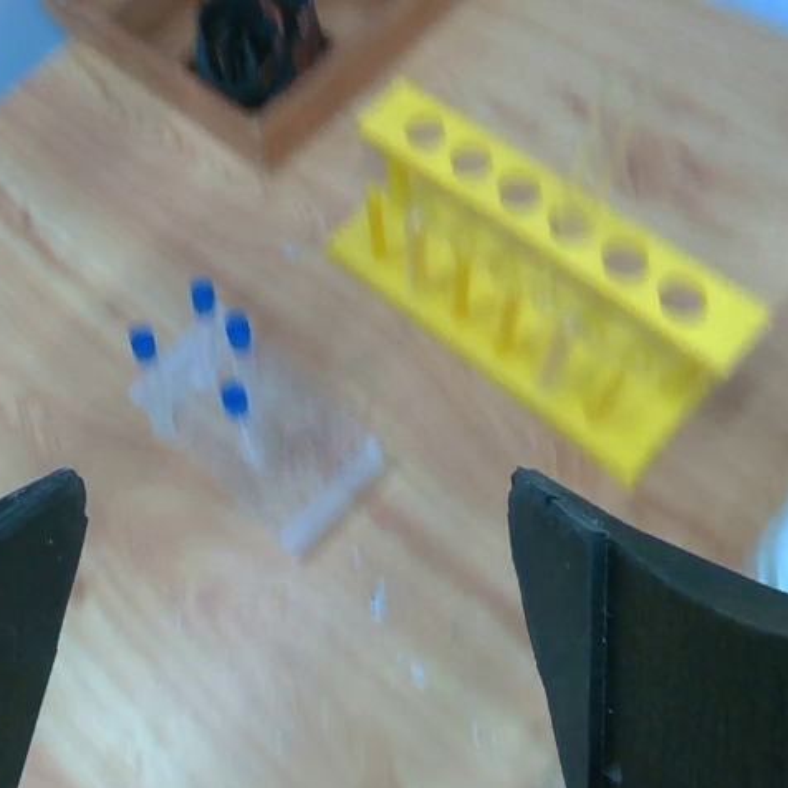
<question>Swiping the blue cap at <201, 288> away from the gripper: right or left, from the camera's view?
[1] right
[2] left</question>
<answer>2</answer>
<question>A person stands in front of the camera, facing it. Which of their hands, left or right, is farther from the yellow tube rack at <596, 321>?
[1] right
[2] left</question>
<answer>1</answer>
